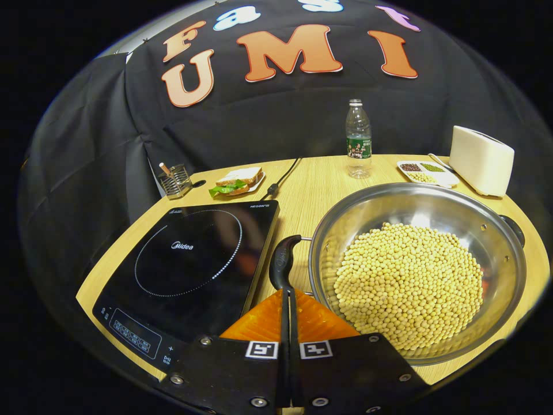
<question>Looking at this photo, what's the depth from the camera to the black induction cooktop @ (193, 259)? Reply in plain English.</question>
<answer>From where the picture was taken, the black induction cooktop @ (193, 259) is about 22.2 cm away.</answer>
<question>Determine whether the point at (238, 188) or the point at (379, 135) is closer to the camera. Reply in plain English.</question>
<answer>The point at (238, 188) and the point at (379, 135) differ in depth, and the closer of them is the point at (238, 188).</answer>
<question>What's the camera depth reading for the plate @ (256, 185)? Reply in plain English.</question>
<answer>Seen from the camera, the plate @ (256, 185) lies at a depth of 47.2 cm.</answer>
